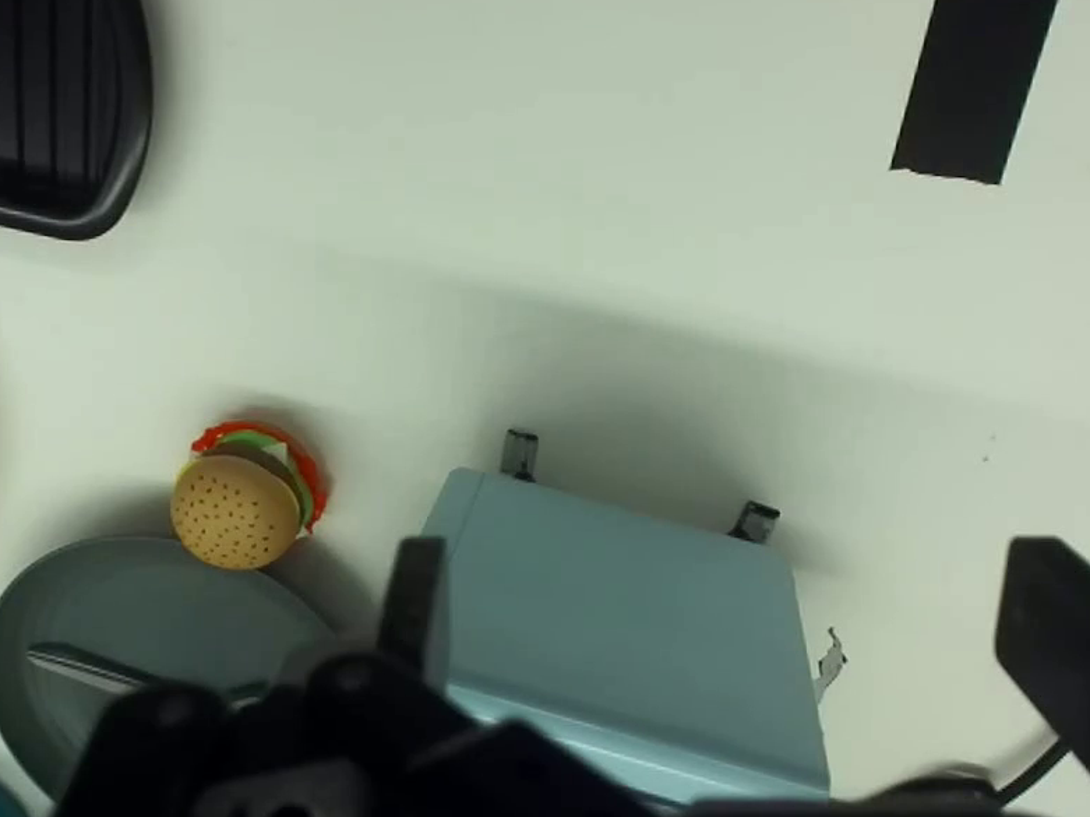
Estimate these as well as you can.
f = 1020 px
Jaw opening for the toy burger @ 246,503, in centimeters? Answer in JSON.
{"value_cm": 8}
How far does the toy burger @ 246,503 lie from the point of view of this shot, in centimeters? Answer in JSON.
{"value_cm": 53}
